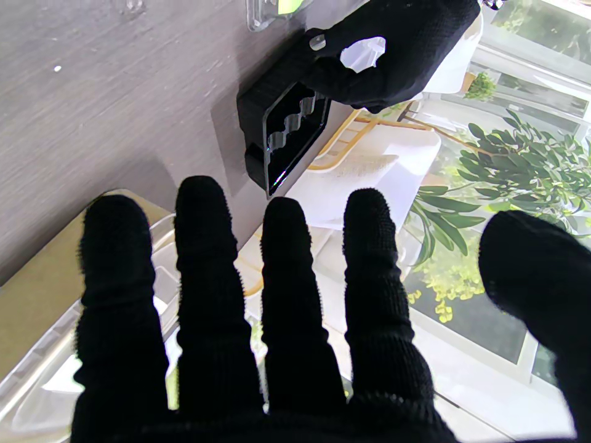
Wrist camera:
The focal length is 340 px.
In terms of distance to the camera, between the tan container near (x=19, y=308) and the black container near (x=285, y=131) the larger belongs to the black container.
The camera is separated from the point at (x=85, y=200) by 8 inches.
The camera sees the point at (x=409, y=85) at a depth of 11 inches.
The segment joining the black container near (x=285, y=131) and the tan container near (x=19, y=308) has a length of 12 inches.
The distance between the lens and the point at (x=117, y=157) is 8 inches.
